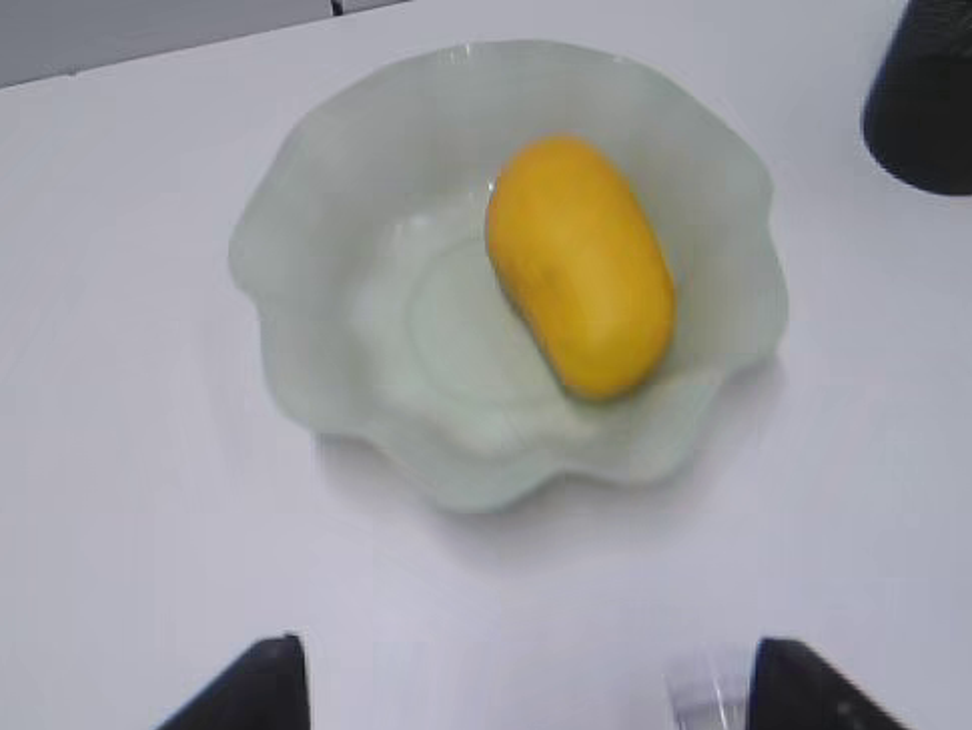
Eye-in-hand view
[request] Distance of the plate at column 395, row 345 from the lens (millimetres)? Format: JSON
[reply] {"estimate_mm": 414}
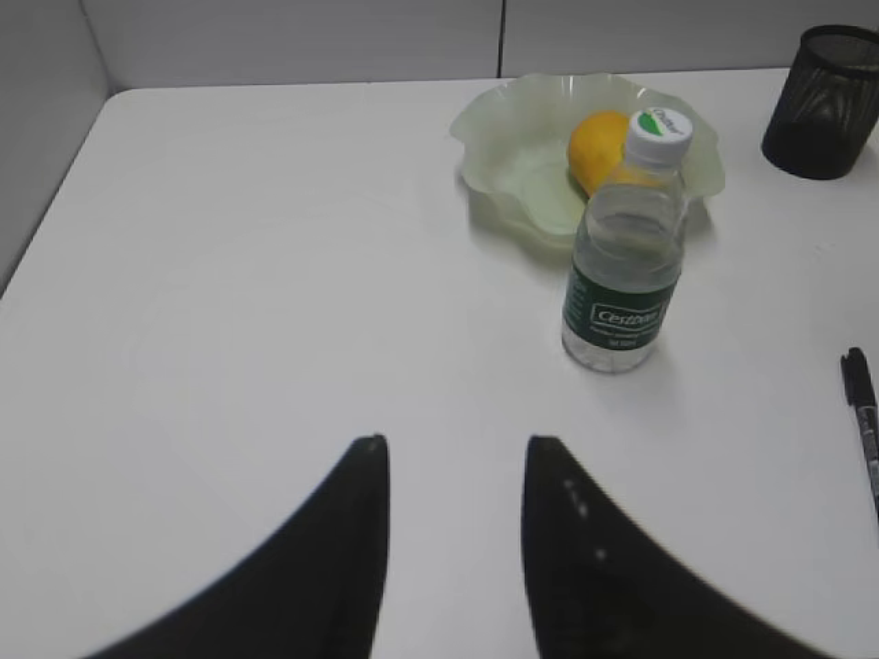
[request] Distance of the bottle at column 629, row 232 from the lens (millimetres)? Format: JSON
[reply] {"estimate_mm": 362}
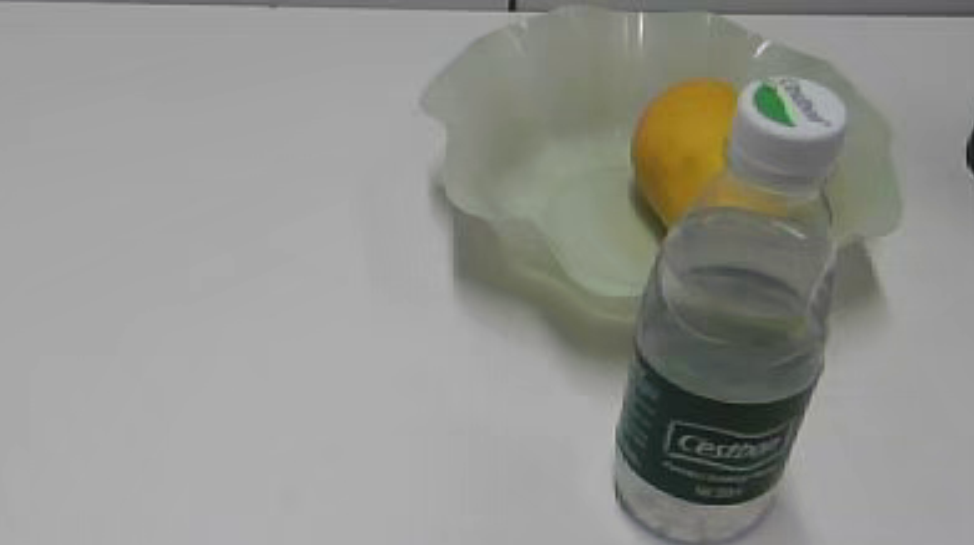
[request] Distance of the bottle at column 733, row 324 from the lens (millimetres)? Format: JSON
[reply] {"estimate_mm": 373}
